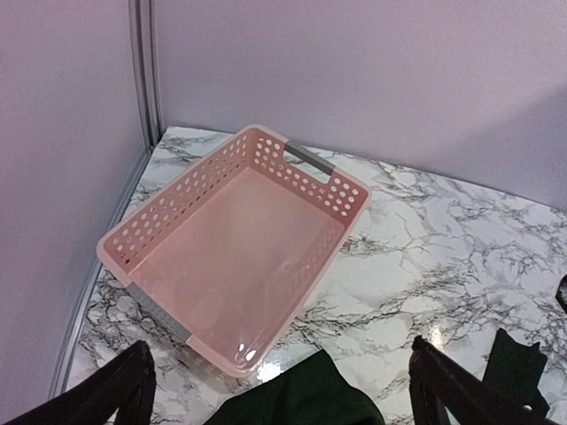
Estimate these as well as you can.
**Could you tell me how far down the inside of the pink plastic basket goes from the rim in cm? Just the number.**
8.1

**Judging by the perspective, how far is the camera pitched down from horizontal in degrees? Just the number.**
52

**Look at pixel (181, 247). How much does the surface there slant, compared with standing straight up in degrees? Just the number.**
89

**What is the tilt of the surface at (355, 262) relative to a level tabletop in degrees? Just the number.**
0

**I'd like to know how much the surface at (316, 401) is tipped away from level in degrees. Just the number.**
26

